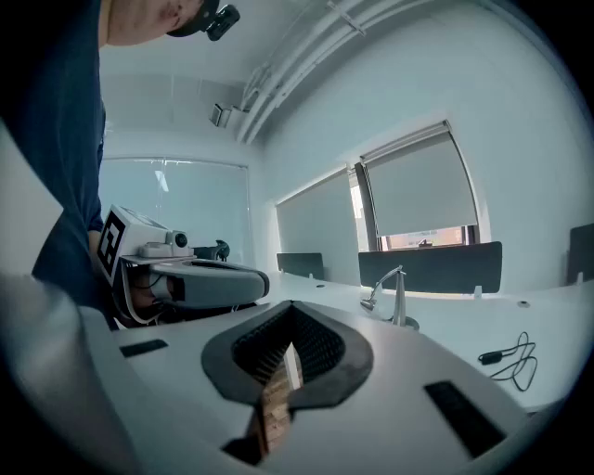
Prompt: For this image, determine the depth of the lamp located at <399, 299>. Tell me briefly.
Response: 39cm from the camera.

Prompt: Determine whether the point at <337, 203> or the point at <251, 153> is closer to the camera. Tell me briefly.
Response: I'd say the point at <337, 203>.

Prompt: What's the camera-distance offset of the point at <271, 145> beyond the point at <383, 130>? Tell me briefly.
Response: Looks like 112cm.

Prompt: farther from camera: the point at <263, 175> than the point at <226, 227>?
Response: yes

Prompt: Estimate depth: the point at <308, 195>. Tell me briefly.
Response: 151cm, roughly.

